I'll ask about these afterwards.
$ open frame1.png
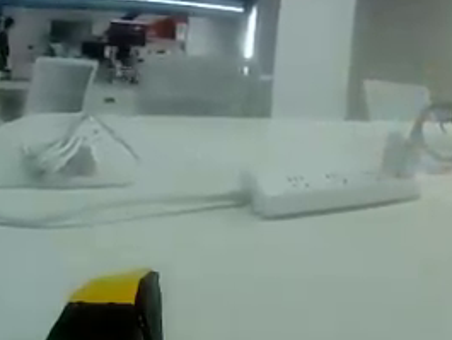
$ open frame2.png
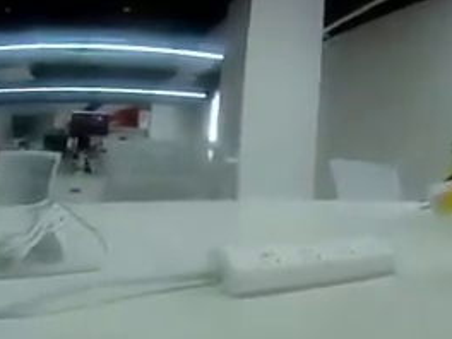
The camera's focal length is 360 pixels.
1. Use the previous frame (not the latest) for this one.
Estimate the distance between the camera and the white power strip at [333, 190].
Its depth is about 0.336 m.
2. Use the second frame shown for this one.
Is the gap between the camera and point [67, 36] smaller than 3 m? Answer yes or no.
no
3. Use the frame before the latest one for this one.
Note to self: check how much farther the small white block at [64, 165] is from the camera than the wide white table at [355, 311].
Estimated 0.196 m.
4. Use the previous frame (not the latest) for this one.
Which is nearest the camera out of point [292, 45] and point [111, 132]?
Point [111, 132].
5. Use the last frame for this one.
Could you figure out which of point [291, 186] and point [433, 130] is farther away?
My answer is point [291, 186].
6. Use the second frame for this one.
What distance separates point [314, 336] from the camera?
Around 0.229 m.
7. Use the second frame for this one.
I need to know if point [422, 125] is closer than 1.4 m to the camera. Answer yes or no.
no
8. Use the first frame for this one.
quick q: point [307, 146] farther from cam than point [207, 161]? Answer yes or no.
yes
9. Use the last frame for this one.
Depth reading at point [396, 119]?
The depth is 2.739 m.
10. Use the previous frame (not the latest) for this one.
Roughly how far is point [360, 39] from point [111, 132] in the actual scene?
Just about 3.440 m.
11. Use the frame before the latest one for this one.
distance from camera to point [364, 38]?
That's 3.303 m.
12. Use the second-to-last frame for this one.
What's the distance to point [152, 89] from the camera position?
1.235 m or so.
